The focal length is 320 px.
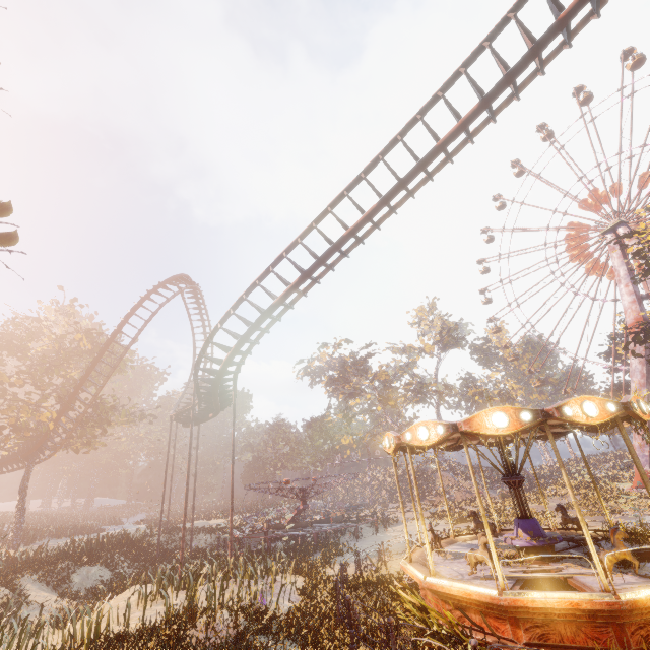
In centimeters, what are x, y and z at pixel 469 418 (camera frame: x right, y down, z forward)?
(369, 240, 830)

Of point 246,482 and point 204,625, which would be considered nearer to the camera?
point 204,625

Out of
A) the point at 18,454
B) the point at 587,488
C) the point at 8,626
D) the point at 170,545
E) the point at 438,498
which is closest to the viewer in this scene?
the point at 8,626

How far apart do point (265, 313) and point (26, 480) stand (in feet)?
95.5

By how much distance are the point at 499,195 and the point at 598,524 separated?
52.2 meters

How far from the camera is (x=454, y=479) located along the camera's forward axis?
48.2m

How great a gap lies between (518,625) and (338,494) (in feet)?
176

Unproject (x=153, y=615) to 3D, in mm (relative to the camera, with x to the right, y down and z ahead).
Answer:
(-5451, 9268, 10352)

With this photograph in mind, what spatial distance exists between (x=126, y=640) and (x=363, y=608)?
7.22m

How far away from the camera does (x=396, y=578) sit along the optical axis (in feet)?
41.5

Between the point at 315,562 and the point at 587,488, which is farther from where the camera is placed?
the point at 587,488

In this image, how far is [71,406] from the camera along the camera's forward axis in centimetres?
2622

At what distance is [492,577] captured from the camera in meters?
8.28

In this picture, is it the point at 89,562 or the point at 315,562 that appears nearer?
the point at 315,562

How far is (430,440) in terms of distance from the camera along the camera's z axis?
8.94 meters

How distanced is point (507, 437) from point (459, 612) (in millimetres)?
6819

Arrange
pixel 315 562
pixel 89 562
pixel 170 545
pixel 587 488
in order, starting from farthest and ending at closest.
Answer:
pixel 587 488
pixel 170 545
pixel 89 562
pixel 315 562

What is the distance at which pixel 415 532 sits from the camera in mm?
22922

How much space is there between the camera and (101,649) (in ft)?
24.4

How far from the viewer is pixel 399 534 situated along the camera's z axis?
22812mm

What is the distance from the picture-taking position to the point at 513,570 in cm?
864

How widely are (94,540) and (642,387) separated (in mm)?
49501

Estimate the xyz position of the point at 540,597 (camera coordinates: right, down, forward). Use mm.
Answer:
(4410, 5572, 6641)
